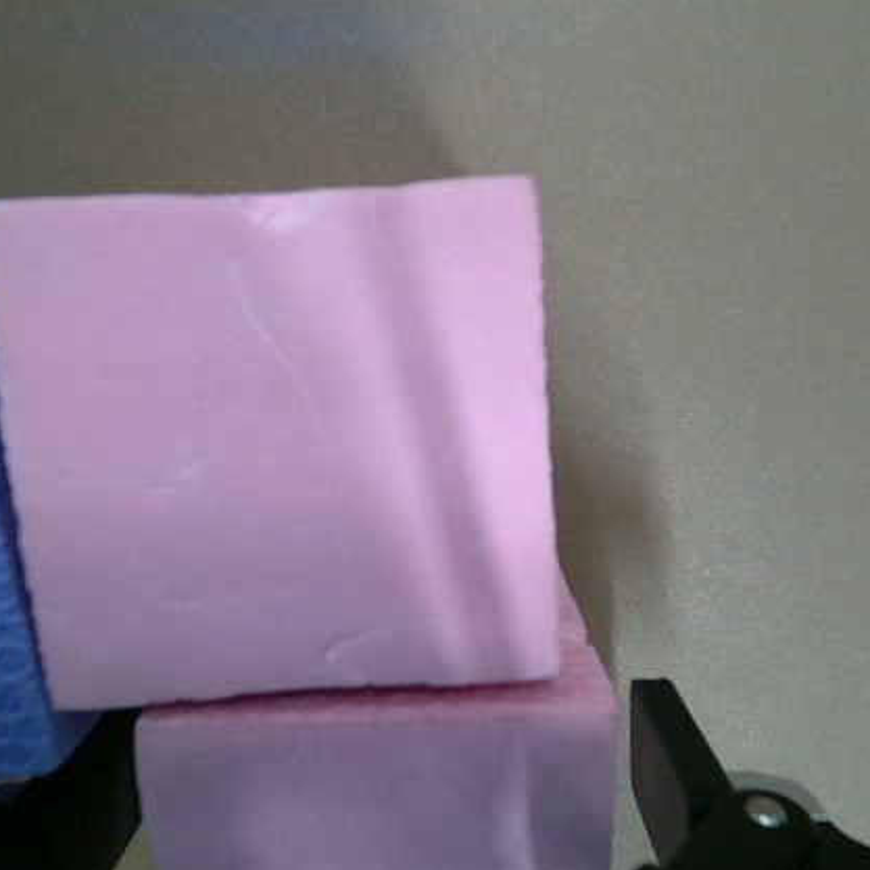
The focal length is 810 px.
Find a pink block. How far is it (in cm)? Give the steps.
Position in the image: (272, 397)
Opposite edges: (10, 457), (545, 422)
Size in the image = √((545 - 10)² + (457 - 422)²) = 536 px
Actual size ≈ 5.9 cm
Distance = focal length × actual size / size in the image = 810 × 5.9 / 536 = 8.9 cm
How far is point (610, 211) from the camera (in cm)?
14.8
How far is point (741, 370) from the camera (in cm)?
15.3
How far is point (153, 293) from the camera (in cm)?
8.7
